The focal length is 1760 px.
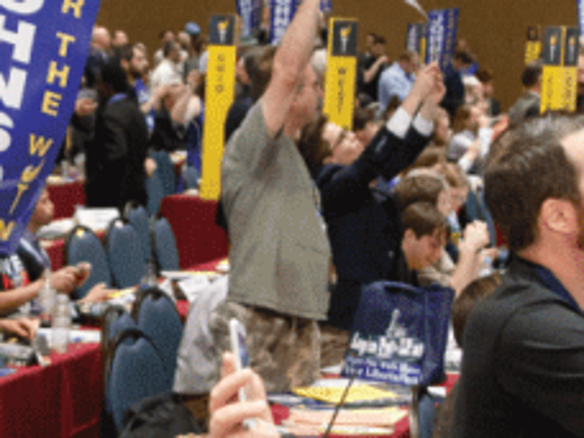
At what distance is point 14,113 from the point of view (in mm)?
3576

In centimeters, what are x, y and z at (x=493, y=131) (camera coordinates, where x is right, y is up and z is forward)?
(125, 56, 1171)

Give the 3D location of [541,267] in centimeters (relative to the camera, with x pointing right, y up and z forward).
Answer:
(37, -7, 279)

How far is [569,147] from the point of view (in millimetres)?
2782

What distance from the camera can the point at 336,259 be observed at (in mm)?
6604

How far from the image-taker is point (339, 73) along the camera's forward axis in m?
9.14

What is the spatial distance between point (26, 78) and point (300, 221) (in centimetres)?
205

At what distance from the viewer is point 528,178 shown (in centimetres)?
280

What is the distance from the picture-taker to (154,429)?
531 centimetres

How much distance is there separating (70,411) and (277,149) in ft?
4.10

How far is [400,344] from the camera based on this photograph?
5.10 metres

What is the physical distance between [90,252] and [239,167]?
2989mm

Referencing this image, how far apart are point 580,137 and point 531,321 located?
334 mm

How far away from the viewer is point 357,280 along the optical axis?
261 inches

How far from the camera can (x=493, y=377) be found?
2.71 metres

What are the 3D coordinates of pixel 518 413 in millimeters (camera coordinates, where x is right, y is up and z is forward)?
(327, -289, 2718)
